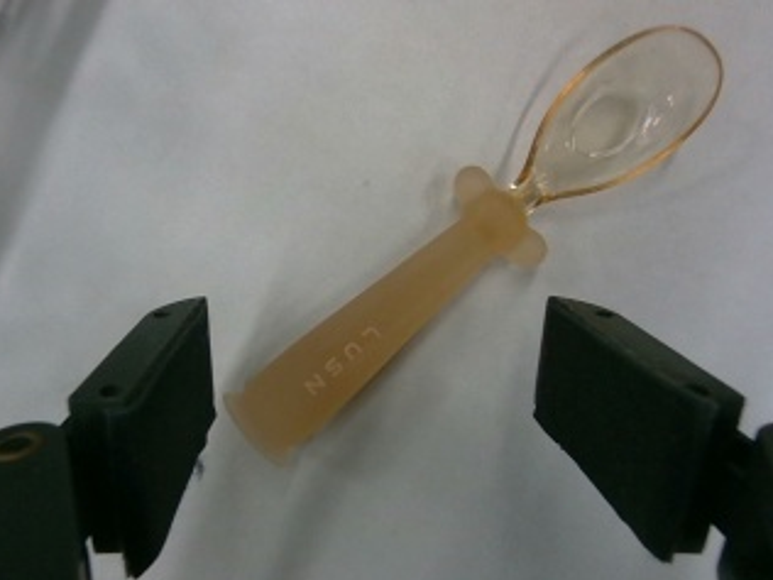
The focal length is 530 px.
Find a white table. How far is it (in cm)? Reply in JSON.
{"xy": [218, 148], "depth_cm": 12.9}
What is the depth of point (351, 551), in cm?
12.9
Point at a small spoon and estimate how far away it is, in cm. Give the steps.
Position in the image: (480, 241)
Edge pixels: (242, 431), (708, 43)
Span in the image = √((708 - 242)² + (431 - 43)²) = 606 px
True span ≈ 14.5 cm
Distance from the camera = focal length · true span / span in the image = 530 · 14.5 / 606 = 12.7 cm
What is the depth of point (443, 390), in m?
0.129
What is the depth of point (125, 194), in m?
0.129
